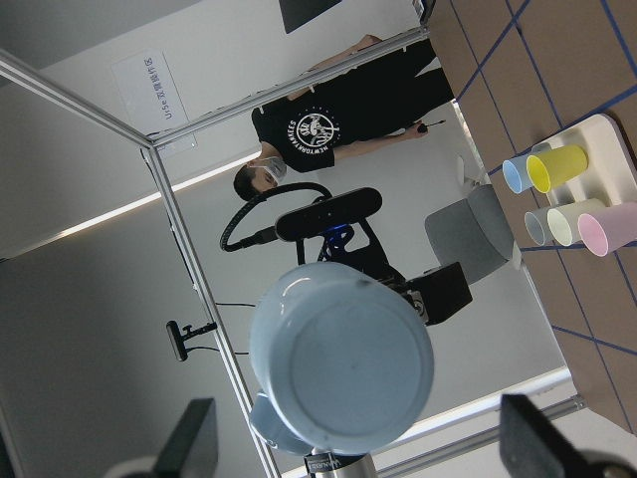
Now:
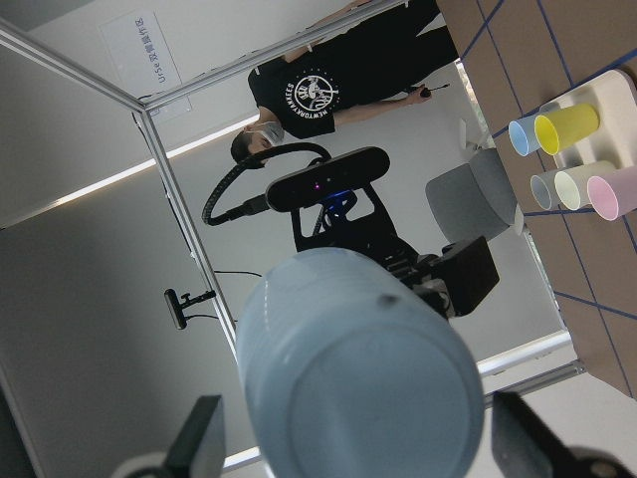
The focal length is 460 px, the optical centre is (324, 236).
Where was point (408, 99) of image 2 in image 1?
[406, 134]
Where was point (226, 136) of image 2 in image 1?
[230, 171]
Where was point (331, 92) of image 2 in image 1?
[332, 129]
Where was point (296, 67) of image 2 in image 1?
[298, 105]
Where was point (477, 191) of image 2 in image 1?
[475, 226]
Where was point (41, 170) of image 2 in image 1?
[47, 203]
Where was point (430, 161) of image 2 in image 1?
[429, 196]
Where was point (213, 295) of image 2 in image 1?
[214, 327]
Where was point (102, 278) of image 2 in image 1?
[103, 309]
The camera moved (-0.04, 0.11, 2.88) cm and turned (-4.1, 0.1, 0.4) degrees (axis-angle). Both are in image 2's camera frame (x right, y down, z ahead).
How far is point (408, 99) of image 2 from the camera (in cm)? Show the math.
In image 1: (406, 134)
Lens distortion: small
Corrected for the turn = (406, 134) rotated by (4.1, -0.1, -0.4) degrees = (406, 98)
Shift in x = 406 - 408 = -2 px, too small to triangulate
Estimated depth ≈ 228.8 cm
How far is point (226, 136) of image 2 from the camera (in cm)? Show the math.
In image 1: (230, 171)
Lens distortion: small
Corrected for the turn = (230, 171) rotated by (4.1, -0.1, -0.4) degrees = (227, 138)
Shift in y = 138 - 136 = 2 px, too small to triangulate
Estimated depth ≈ 250.1 cm
